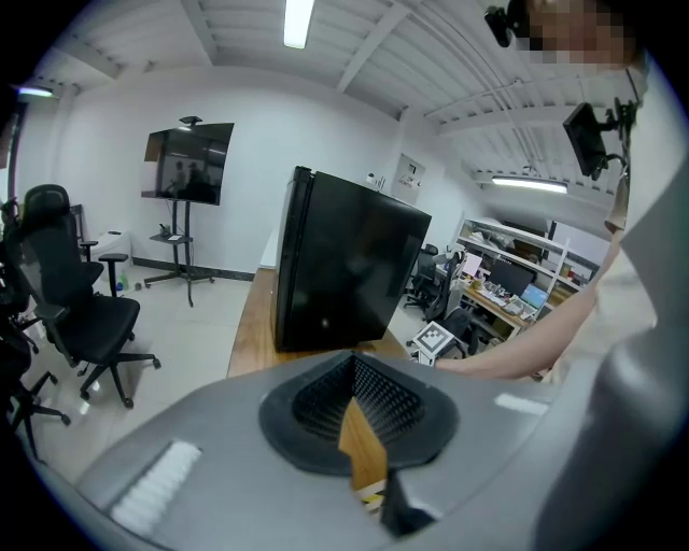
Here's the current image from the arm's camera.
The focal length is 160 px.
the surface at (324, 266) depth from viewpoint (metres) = 0.37
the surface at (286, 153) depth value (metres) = 1.54
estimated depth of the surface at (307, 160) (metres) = 1.65
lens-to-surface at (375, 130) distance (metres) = 1.69
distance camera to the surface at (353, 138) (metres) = 1.67
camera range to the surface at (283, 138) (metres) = 1.46
